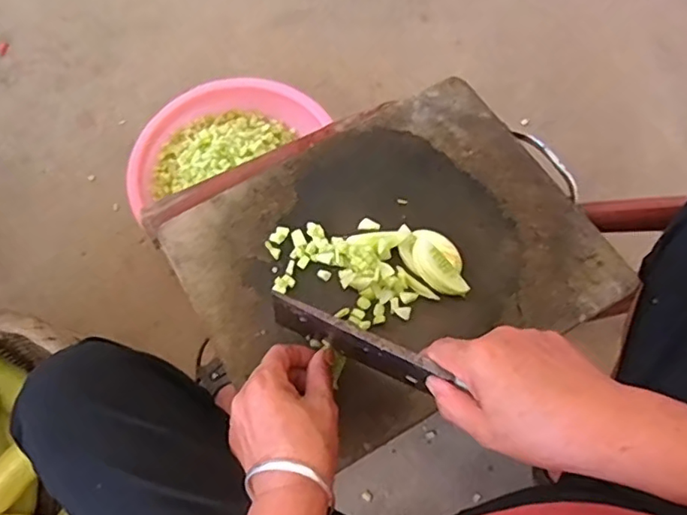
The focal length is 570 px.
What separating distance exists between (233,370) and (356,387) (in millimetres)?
106

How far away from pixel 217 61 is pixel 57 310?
1.740 feet

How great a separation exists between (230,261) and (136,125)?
2.002 feet

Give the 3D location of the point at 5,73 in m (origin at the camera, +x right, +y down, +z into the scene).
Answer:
(-0.640, -0.350, 1.036)

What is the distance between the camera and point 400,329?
505 millimetres

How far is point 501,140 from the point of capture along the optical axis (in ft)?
1.922

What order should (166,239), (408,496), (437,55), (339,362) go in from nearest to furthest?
(339,362) < (166,239) < (408,496) < (437,55)

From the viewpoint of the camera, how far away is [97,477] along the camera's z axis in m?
0.382

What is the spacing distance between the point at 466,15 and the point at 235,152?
1.851 feet

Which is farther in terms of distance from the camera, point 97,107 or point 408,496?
point 97,107

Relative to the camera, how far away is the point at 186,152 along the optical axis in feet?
2.977

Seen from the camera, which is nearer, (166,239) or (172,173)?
(166,239)

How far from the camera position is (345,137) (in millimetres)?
581

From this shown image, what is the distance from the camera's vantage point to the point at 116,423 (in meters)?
0.395

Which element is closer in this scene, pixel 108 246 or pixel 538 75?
pixel 108 246

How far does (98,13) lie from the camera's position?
43.30 inches

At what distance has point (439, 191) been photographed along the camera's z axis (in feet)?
1.847

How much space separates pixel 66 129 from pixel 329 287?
29.23 inches

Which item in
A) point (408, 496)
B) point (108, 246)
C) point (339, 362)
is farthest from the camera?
point (108, 246)

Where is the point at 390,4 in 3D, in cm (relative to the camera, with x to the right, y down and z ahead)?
(9.1, -49.4, 112.7)

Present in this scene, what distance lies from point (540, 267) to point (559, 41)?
29.49 inches

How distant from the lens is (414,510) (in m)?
0.819

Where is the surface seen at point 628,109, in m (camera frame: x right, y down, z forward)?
(0.503, -0.261, 1.054)
